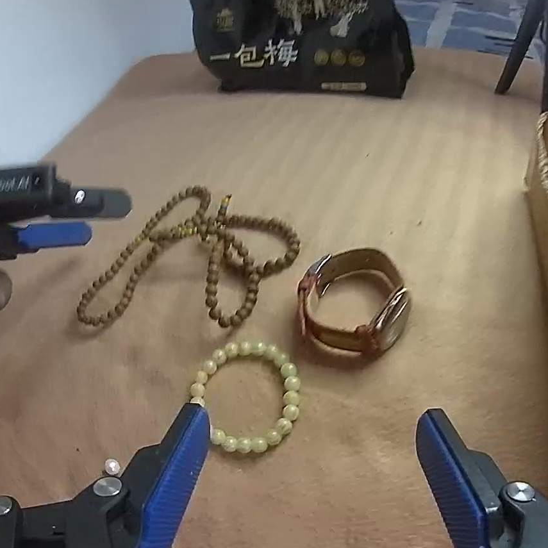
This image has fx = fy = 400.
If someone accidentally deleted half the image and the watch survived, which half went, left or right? Left.
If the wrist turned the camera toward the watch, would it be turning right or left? Right.
